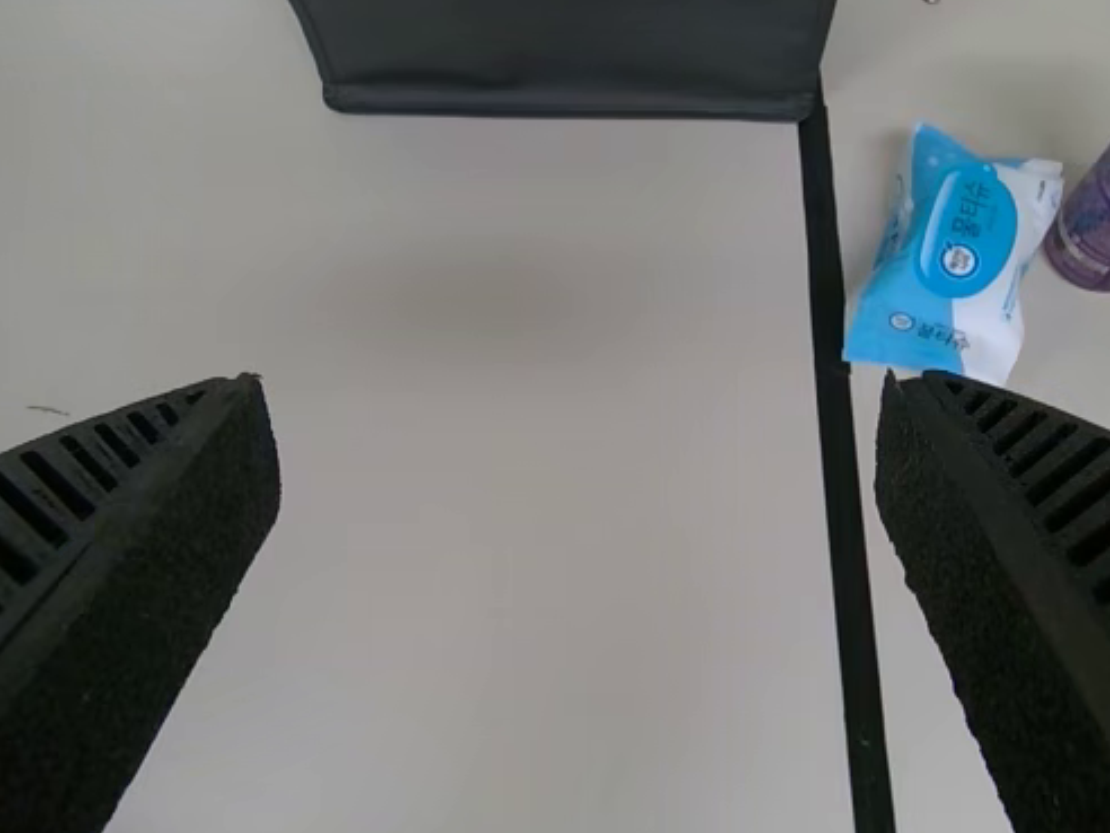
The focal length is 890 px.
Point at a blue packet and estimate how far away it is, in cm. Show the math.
Location: (939, 308)
Endpoints: (883, 241), (1021, 281)
Apparent span = √((1021 − 883)² + (281 − 241)²) = 144 px
Physical span ≈ 7.3 cm
Depth = focal length × physical span ÷ apparent span = 890 × 7.3 ÷ 144 = 45.1 cm
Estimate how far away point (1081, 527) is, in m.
0.081
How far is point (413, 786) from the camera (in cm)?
38.2
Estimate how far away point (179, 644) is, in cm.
8.8
